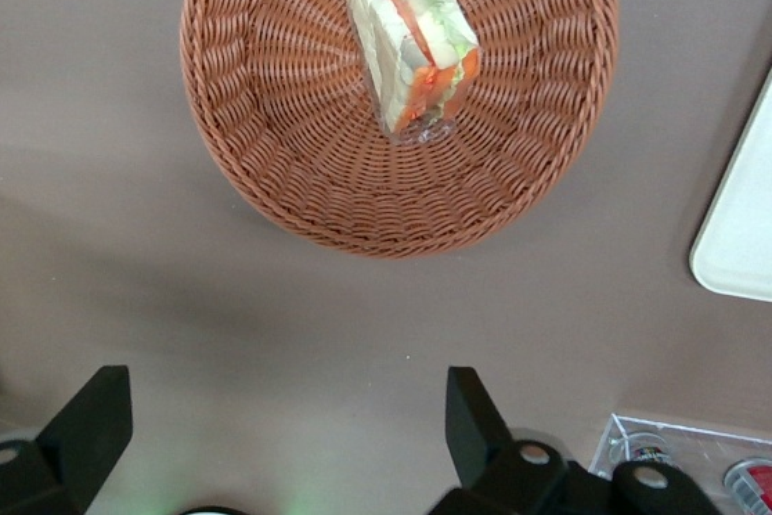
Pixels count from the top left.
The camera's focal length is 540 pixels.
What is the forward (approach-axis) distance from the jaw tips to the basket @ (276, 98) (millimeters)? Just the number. 276
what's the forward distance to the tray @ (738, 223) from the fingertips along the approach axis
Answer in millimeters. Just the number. 272
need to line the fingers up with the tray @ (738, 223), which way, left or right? right
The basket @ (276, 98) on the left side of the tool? Yes.
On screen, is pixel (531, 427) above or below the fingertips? Below.
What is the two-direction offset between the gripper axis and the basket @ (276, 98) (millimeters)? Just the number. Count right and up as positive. [-31, 89]
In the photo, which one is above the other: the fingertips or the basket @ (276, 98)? The basket @ (276, 98).
